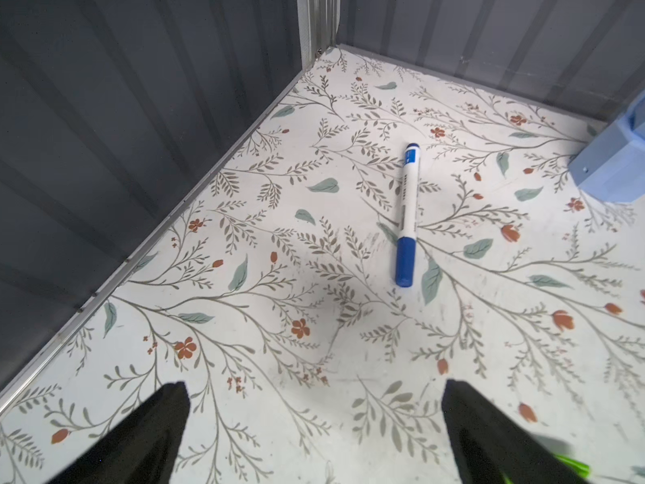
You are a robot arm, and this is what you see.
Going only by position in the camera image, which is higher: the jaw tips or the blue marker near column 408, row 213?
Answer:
the blue marker near column 408, row 213
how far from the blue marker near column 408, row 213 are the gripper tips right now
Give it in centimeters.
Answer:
18.4 centimetres
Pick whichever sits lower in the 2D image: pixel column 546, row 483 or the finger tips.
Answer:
pixel column 546, row 483
